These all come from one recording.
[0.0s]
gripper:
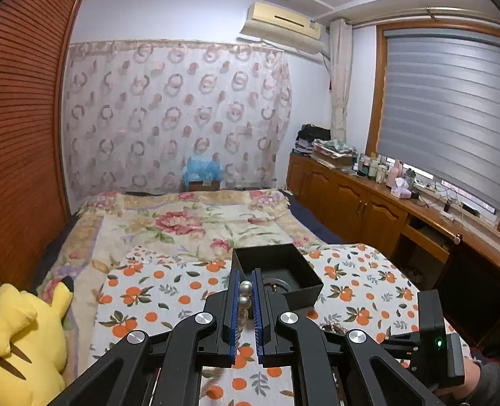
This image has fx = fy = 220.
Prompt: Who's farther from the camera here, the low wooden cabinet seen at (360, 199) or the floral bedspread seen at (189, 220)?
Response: the low wooden cabinet

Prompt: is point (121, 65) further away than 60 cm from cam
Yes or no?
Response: yes

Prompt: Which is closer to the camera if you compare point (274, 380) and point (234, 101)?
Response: point (274, 380)

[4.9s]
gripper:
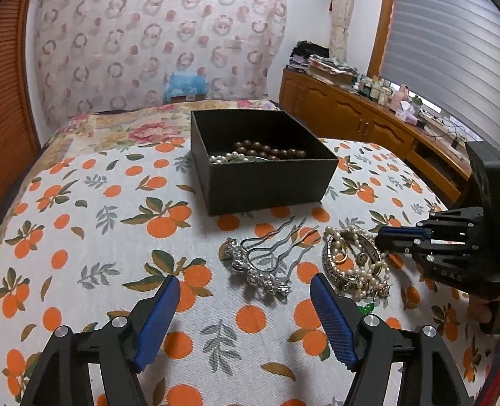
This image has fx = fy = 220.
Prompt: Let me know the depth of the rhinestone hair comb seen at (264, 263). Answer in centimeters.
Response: 17 cm

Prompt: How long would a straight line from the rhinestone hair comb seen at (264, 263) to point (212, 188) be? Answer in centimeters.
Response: 7 cm

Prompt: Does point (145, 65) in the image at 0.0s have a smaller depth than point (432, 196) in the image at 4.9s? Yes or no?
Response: no

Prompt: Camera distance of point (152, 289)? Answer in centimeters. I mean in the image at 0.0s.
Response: 35 cm

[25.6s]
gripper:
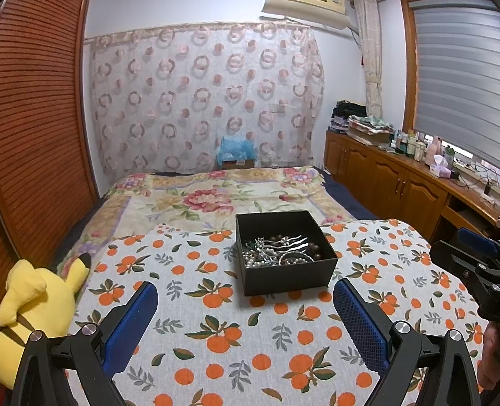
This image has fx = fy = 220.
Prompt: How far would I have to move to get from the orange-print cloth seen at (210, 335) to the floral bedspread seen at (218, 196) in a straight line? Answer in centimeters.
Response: 101 cm

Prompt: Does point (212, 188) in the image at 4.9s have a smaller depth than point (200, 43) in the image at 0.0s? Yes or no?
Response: yes

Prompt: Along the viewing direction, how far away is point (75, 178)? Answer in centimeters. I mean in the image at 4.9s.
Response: 21 cm

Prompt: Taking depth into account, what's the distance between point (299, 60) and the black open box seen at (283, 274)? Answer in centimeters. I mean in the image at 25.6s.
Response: 221 cm

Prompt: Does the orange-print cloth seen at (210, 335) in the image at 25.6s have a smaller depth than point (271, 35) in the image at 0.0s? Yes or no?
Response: yes

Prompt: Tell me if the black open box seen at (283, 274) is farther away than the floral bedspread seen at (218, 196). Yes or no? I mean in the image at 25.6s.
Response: no

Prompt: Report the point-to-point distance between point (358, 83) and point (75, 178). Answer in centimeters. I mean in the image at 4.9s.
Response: 203 cm

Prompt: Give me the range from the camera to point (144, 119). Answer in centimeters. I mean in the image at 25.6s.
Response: 180 cm

